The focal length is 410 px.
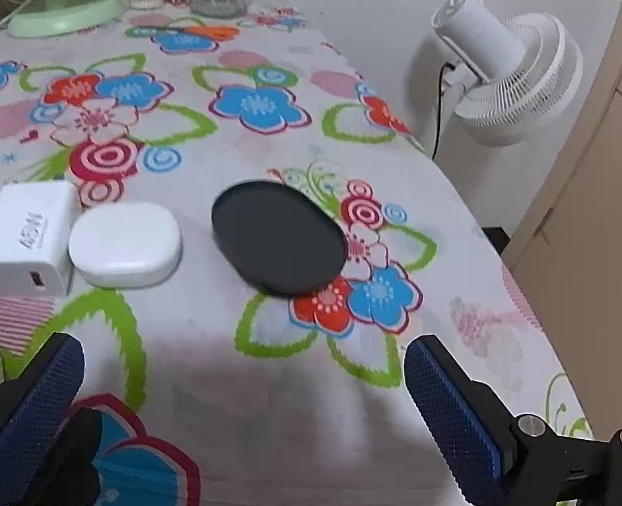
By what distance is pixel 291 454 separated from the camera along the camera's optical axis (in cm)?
14.3

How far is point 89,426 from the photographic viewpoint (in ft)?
0.33

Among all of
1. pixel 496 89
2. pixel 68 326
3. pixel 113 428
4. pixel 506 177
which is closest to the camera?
pixel 113 428

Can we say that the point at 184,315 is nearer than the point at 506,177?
Yes

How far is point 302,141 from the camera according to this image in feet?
0.94

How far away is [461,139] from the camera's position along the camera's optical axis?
97.0 cm

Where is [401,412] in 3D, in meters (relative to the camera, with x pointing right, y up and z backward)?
(0.041, -0.068, -0.163)

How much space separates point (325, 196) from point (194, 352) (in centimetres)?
12.8

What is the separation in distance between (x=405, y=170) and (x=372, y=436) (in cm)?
19.3

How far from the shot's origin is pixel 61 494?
3.01 inches

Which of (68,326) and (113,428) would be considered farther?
(68,326)

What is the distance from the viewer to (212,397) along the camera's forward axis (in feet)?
0.50

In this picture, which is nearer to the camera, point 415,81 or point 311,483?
point 311,483

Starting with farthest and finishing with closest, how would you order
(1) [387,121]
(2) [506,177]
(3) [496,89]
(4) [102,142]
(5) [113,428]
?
(2) [506,177] → (3) [496,89] → (1) [387,121] → (4) [102,142] → (5) [113,428]

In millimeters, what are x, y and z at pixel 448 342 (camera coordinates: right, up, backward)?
(69, -45, -192)

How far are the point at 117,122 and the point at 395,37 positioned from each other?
2.091ft

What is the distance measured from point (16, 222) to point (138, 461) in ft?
0.40

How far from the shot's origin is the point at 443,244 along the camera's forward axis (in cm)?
24.0

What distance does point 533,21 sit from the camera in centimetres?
57.5

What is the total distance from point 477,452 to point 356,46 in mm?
769

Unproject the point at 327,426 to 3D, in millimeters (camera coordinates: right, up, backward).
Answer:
(9, -69, -153)

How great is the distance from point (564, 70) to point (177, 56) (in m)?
0.58

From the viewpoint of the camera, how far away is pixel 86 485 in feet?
0.28
